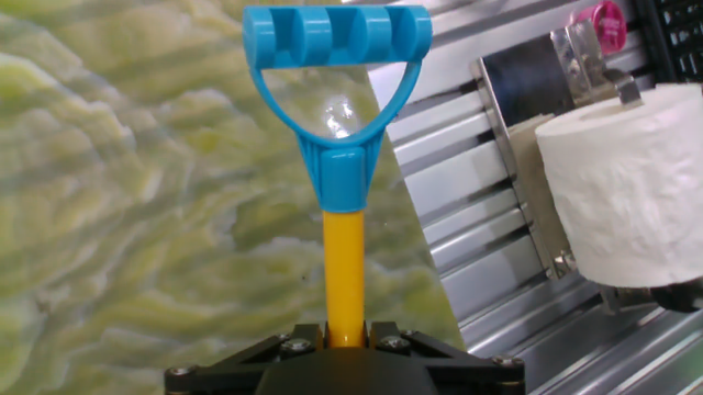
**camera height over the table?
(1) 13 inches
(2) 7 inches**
(1) 13 inches

